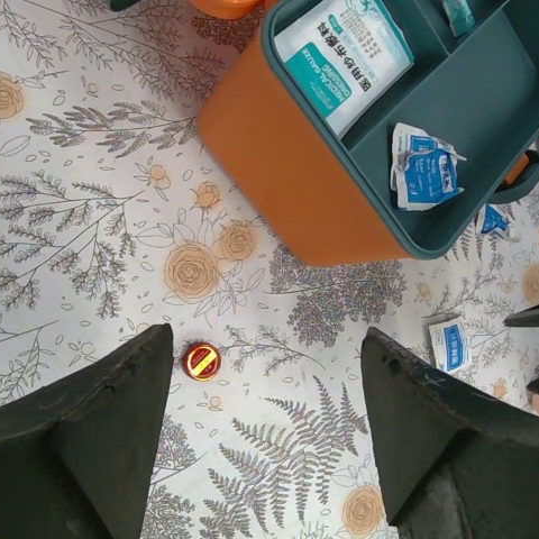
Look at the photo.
**Seen from the wrist camera, if the large white-and-teal packet at pixel 345,51 were carried over to a box held by the gripper, which way would the large white-and-teal packet at pixel 345,51 move, right or left?**
Left.

**Which side of the small blue-and-white packet at pixel 427,174 is the large white-and-teal packet at pixel 345,51 not on, right or left?**
Right.

**Which half of the photo could be discarded by mistake without losing the small blue-and-white packet at pixel 427,174, right or left?**
Left.

